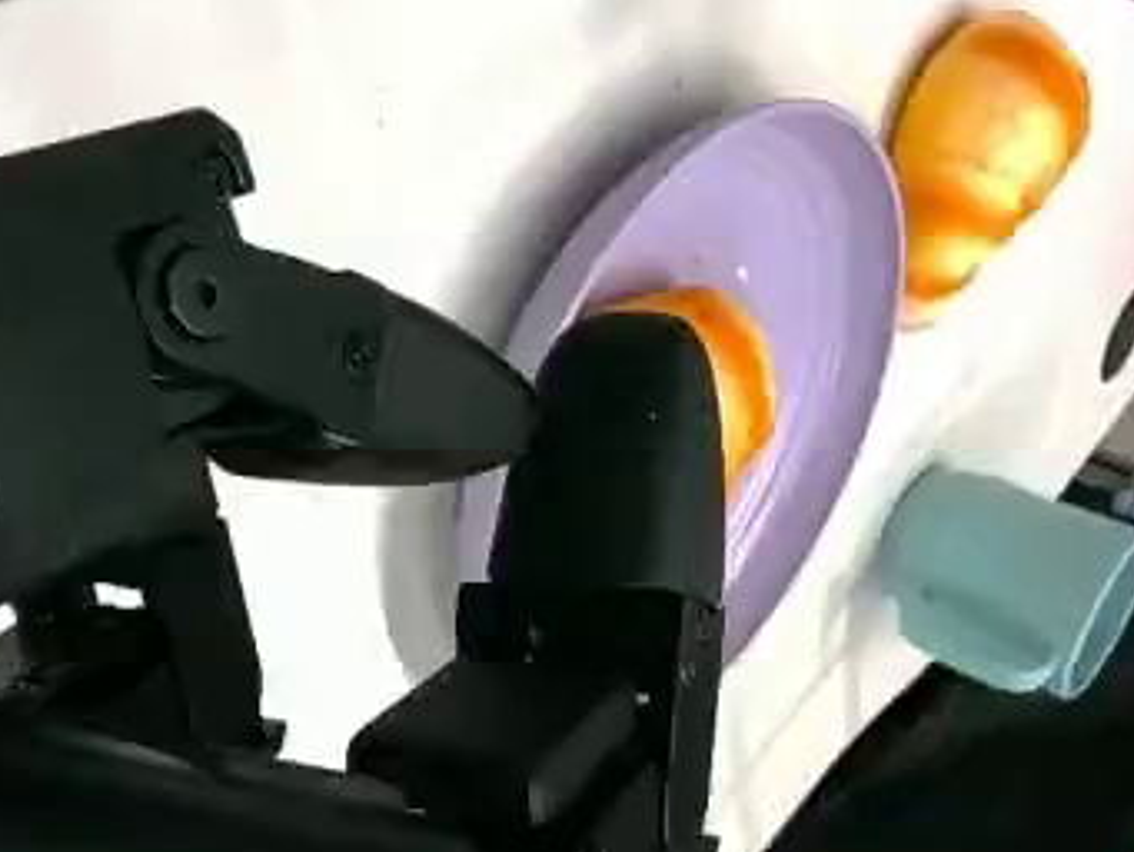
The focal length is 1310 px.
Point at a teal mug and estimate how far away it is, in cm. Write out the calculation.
Pixel: (1009, 587)
Edges: (879, 545), (1125, 627)
Size in the image = √((1125 - 879)² + (627 - 545)²) = 259 px
Physical size ≈ 11.3 cm
Depth = focal length · physical size / size in the image = 1310 · 11.3 / 259 = 57.2 cm
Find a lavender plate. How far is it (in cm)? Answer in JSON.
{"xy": [793, 294], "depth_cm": 40.2}
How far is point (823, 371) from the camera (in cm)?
42.8
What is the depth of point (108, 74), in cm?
21.0
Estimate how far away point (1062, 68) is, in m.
0.411
